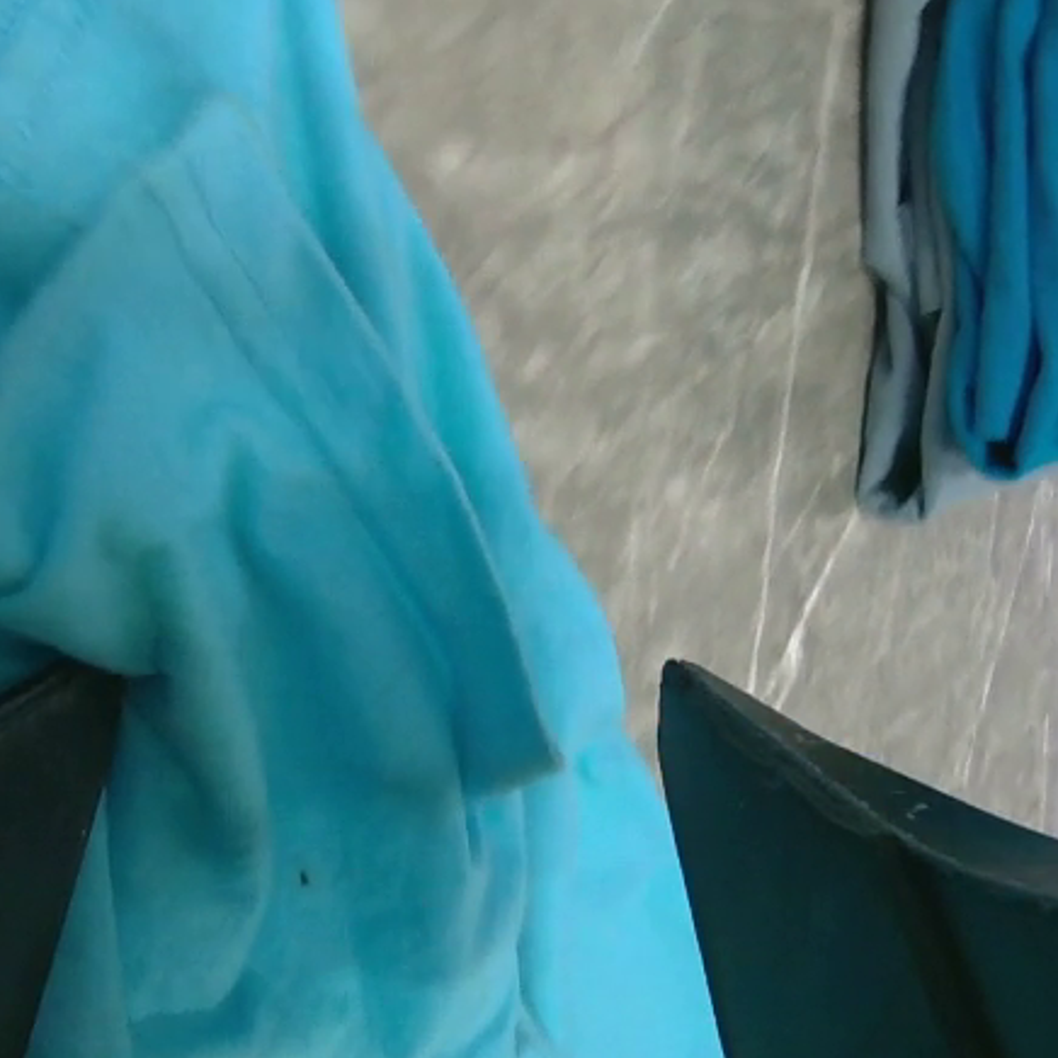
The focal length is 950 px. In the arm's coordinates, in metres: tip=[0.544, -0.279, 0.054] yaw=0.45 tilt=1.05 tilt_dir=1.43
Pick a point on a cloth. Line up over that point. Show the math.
Cloth: at (122, 394)
Going straight down, the gripper lands at: (357, 671)
Error right in the picture ≈ -0.036 m
Error up in the picture ≈ 0.042 m
Picture right, in the arm's axes = (cos(yaw), sin(yaw)) = (cos(0.45), sin(0.45)) = (0.900, 0.435)
Picture up, in the arm's axes = (-sin(yaw), cos(yaw)) = (-0.435, 0.900)
Move = error right · picture right + error up · picture up = -0.036 · (0.900, 0.435) + 0.042 · (-0.435, 0.900) = (-0.051, 0.022) m
Target = tip + move = (0.544, -0.279) + (-0.051, 0.022) = (0.493, -0.257) m
Length of the move = √((-0.051)² + 0.022²) = 0.056 m
Lined up to begin with (within 0.02 m)? 0.056 ≥ 0.02, so no
